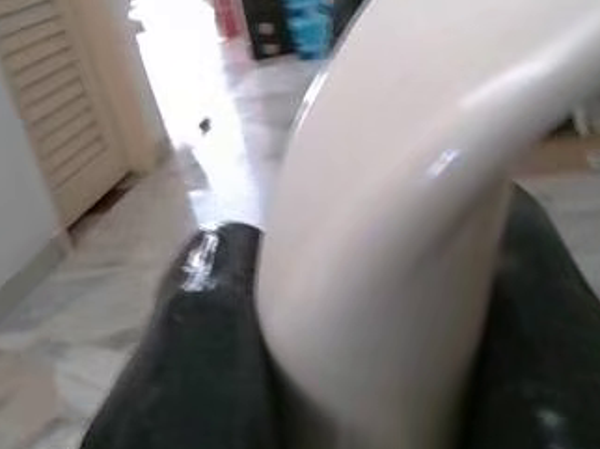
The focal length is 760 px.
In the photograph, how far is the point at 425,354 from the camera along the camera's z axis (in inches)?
2.52

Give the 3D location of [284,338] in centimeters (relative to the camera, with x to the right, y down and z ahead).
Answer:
(-0.1, 1.0, 6.6)

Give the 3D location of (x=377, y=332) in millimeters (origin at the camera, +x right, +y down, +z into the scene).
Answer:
(6, 9, 62)

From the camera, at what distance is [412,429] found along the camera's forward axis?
7.0 cm

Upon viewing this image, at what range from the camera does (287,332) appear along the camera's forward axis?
0.065 metres

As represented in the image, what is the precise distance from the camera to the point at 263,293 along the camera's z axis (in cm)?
6.8

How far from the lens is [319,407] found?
6.7cm

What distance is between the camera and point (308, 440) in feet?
0.231

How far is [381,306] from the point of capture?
0.060 m

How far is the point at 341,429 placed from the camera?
2.70 inches

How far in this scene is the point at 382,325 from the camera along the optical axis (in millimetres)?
61
